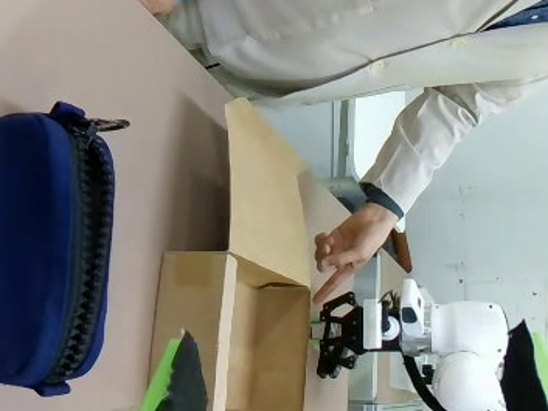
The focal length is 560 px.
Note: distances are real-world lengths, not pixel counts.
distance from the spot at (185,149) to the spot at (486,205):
3007 mm
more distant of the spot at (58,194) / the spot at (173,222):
the spot at (173,222)
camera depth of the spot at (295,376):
767 mm
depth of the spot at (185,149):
688 mm
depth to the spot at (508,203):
3277 mm
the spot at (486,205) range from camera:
3332 mm
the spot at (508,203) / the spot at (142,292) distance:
3120 mm
